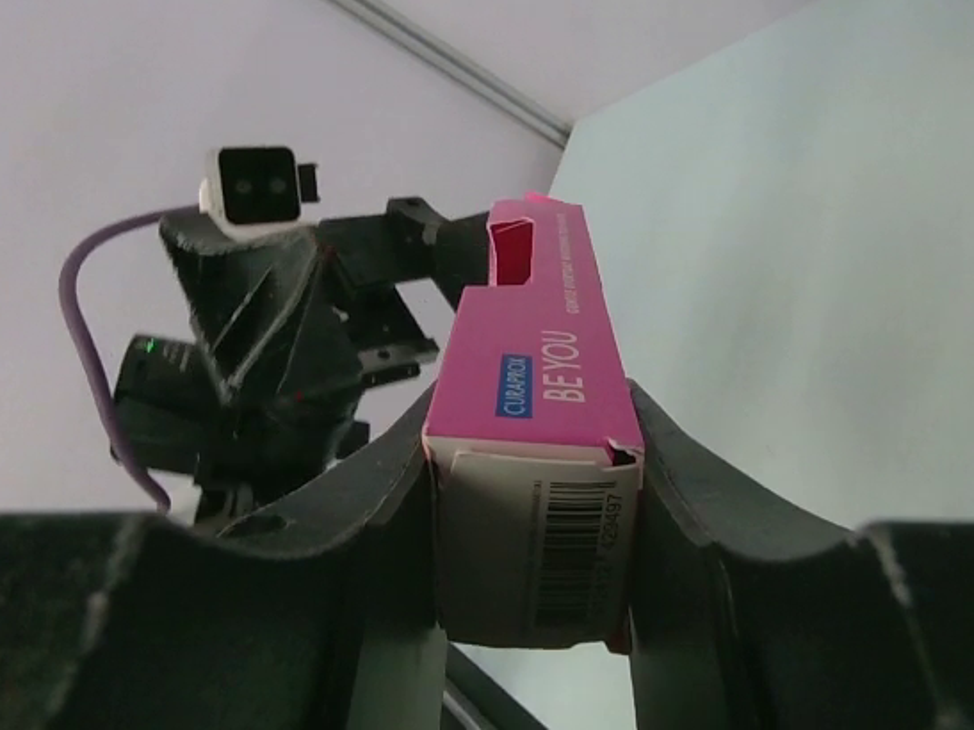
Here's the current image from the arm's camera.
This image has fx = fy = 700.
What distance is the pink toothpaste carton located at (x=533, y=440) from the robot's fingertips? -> 5.2 cm
